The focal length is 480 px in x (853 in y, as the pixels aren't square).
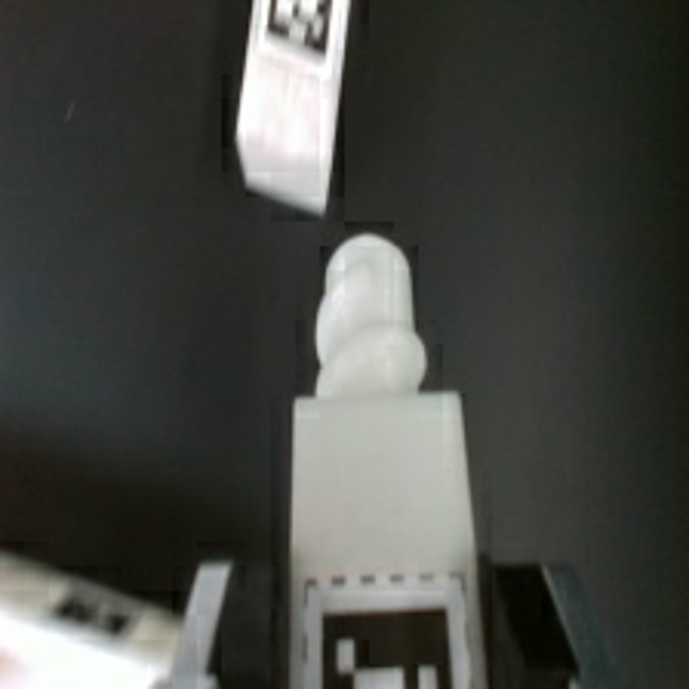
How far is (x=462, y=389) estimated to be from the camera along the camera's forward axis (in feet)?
0.618

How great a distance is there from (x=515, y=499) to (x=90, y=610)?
152 mm

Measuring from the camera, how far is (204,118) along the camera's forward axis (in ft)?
0.600

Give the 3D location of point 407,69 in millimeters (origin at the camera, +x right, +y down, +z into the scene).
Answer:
(23, -60, 192)

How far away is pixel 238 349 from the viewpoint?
0.180m

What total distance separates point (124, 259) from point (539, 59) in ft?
0.550

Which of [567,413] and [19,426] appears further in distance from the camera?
[567,413]

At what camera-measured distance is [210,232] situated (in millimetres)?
181

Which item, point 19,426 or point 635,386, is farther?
point 635,386

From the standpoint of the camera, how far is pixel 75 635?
0.145 m

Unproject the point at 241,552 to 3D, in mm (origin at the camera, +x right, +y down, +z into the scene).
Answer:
(-39, 44, 177)

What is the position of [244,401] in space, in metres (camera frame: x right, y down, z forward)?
(-0.039, 0.013, 0.179)

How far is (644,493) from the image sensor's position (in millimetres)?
194

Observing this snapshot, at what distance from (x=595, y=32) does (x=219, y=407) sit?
0.174m

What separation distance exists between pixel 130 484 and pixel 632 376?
194 millimetres

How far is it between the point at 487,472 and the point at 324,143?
3.72 inches

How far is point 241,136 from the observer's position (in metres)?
0.157

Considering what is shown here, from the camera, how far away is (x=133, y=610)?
166 mm

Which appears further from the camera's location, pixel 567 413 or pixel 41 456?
pixel 567 413

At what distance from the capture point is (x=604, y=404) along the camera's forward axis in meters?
0.194

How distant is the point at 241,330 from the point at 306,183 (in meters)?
0.040
